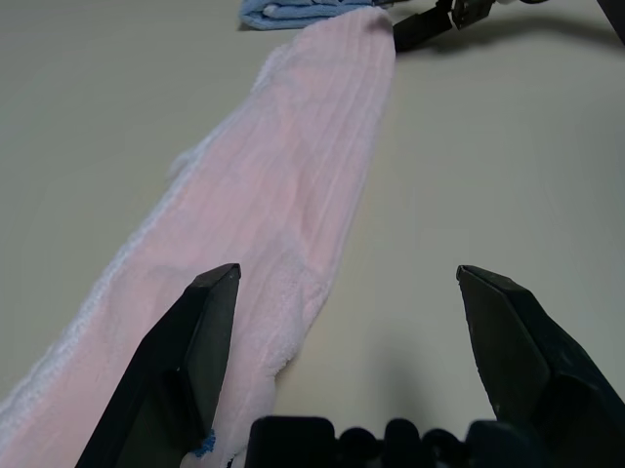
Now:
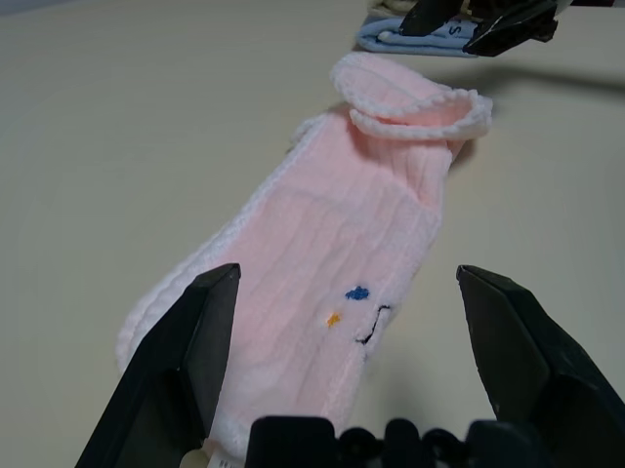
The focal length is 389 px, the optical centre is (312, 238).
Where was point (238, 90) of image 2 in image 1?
[109, 96]
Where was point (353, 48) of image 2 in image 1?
[238, 28]
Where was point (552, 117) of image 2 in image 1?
[454, 91]
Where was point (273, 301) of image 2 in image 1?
hidden
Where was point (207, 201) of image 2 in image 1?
[76, 260]
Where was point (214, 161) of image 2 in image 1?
[82, 201]
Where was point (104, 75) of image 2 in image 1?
out of view
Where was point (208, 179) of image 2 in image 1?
[76, 229]
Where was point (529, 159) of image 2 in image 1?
[437, 147]
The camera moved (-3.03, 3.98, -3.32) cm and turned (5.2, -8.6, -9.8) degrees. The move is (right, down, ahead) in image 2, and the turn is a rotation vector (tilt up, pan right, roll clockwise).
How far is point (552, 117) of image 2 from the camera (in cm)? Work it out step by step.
In image 1: (454, 91)
Lens distortion: small
Corrected for the turn = (454, 91) rotated by (-5.2, 8.6, 9.8) degrees = (541, 153)
Shift in y = 153 − 117 = 36 px
Pixels from centre = 153 − 238 = -85 px
Depth = (focal length × move down − pixels from centre × move ahead) / shift = (389 × 3.98 − (-85) × (-3.32)) / 36 = (1548.22 − 282.2) / 36 = 1266.02 / 36 = 35.2 cm
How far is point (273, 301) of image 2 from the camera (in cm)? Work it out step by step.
In image 1: hidden, so can't triangulate
Depth ≈ 18.9 cm
